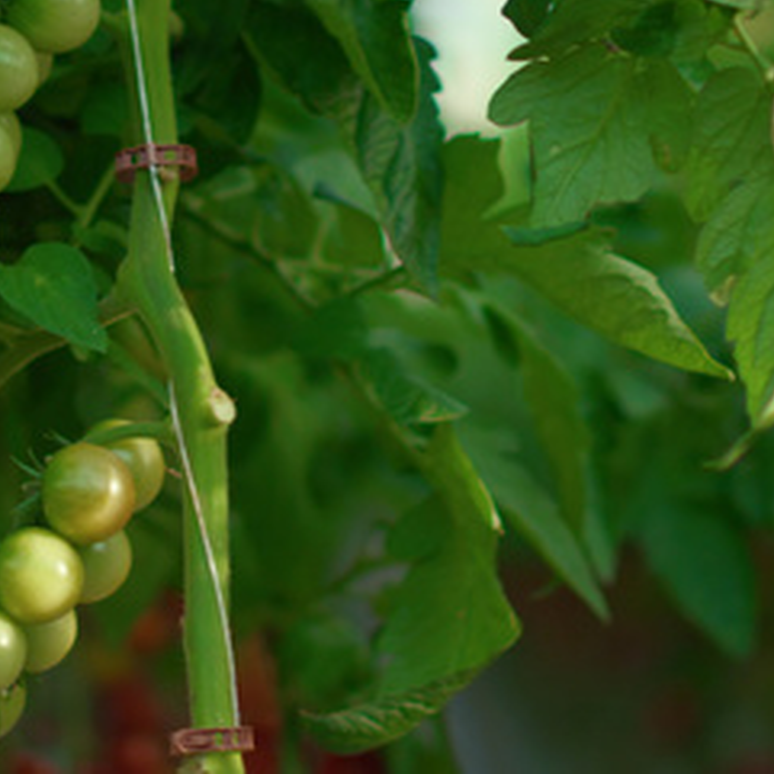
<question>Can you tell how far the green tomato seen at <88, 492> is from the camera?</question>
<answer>About 67.6 centimeters from the camera.</answer>
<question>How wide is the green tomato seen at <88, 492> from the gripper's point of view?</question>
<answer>Roughly 2.7 centimeters.</answer>
